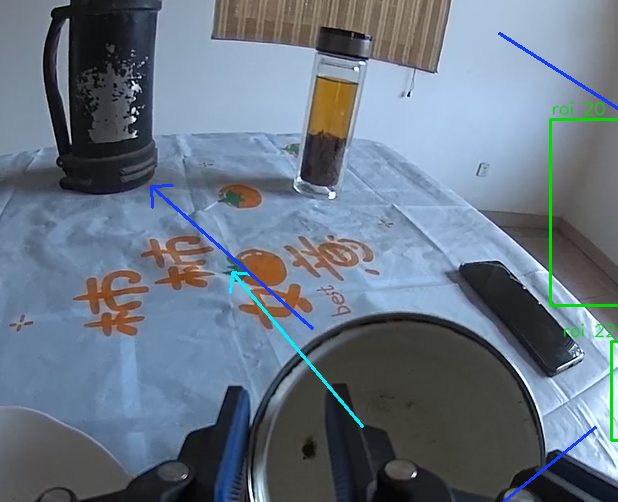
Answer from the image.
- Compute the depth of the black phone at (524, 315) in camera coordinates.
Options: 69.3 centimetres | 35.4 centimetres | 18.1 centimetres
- 35.4 centimetres
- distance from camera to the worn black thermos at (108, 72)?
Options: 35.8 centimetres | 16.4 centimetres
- 35.8 centimetres
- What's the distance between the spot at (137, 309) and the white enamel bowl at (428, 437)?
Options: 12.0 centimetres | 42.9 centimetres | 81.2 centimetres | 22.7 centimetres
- 22.7 centimetres
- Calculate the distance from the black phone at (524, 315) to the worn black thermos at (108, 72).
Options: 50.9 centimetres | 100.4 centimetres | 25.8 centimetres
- 50.9 centimetres
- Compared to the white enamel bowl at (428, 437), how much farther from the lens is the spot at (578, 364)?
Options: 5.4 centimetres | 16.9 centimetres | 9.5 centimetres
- 16.9 centimetres
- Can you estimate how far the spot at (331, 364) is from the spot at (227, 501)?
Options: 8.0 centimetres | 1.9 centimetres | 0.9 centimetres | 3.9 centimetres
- 8.0 centimetres
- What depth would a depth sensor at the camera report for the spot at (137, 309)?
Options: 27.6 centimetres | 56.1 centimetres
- 27.6 centimetres
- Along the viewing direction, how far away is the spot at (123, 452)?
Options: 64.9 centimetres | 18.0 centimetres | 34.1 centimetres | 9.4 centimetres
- 18.0 centimetres
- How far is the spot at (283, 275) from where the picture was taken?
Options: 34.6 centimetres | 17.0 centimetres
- 34.6 centimetres
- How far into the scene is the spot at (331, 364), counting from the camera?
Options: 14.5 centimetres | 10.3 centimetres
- 14.5 centimetres
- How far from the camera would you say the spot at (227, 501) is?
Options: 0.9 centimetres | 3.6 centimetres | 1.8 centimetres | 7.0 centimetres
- 7.0 centimetres
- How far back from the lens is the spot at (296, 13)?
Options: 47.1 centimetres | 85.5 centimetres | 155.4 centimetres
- 155.4 centimetres
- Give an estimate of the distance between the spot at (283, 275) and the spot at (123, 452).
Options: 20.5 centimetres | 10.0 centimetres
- 20.5 centimetres
